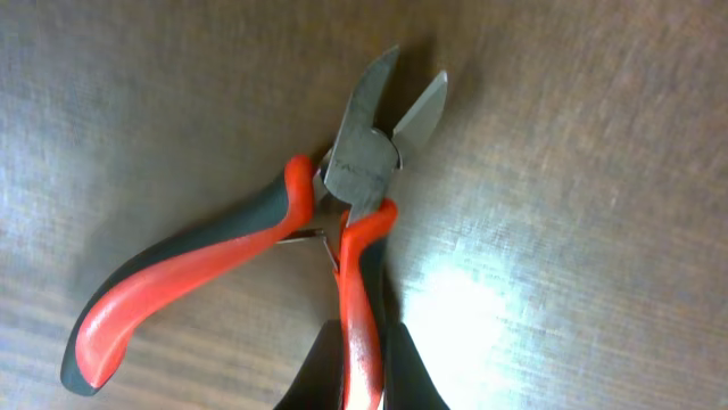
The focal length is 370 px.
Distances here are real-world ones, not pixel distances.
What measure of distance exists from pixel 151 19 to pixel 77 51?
18 millimetres

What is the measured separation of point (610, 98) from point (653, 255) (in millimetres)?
42

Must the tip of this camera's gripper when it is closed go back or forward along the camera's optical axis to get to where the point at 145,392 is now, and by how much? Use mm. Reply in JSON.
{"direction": "forward", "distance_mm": 17}

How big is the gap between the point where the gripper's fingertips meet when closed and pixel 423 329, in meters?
0.017

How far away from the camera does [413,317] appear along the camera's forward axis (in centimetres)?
9.7

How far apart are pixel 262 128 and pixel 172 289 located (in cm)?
4.3

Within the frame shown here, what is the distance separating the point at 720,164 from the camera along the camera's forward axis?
0.080 meters

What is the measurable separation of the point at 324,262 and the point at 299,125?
0.112 ft

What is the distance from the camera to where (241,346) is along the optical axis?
10.4 centimetres

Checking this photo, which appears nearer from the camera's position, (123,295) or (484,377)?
(123,295)

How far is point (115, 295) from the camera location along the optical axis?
84 mm

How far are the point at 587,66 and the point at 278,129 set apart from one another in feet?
0.212

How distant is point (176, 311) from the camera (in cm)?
9.9

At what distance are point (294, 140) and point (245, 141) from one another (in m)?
0.011

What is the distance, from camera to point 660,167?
0.265ft

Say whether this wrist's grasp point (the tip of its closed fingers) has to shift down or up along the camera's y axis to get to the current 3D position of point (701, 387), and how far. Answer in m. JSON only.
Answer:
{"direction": "down", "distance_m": 0.018}

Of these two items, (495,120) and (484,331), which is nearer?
(495,120)

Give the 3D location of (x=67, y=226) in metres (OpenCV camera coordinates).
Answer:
(-0.072, 0.006, 0.090)

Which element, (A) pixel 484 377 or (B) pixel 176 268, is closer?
(B) pixel 176 268

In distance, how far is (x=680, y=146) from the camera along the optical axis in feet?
0.259

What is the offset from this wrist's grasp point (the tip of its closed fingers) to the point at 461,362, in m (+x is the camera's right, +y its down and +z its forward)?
(0.028, 0.010, 0.008)

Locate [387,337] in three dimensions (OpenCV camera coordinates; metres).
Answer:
(0.006, 0.030, 0.082)

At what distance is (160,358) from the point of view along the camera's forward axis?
0.106 meters

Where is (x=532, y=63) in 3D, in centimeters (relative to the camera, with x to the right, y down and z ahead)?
(3.4, -2.8, 7.3)

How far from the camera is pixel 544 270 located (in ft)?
0.298
